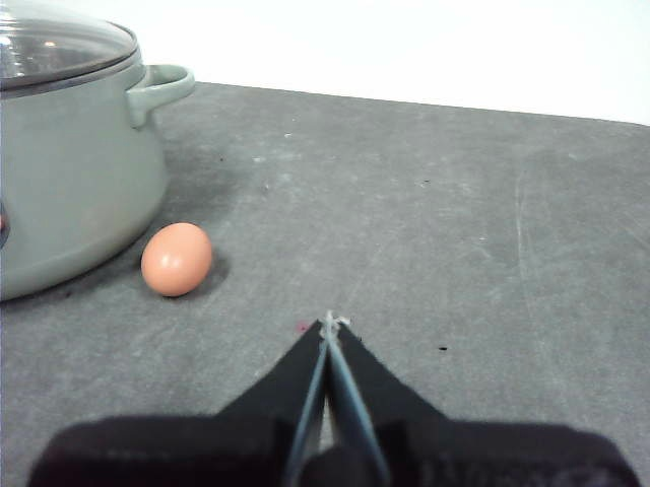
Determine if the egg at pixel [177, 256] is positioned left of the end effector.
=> yep
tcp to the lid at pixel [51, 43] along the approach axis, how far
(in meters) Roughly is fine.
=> about 0.29 m
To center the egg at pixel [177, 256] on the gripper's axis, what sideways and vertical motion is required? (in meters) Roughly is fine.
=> left by 0.10 m, down by 0.04 m
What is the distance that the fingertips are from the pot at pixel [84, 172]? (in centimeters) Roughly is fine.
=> about 22 cm
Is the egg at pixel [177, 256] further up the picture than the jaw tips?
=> yep
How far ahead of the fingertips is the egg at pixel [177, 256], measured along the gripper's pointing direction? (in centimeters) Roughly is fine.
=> about 16 cm
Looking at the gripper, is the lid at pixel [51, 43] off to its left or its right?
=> left
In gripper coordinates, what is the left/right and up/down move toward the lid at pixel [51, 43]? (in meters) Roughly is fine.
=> left by 0.23 m, up by 0.09 m
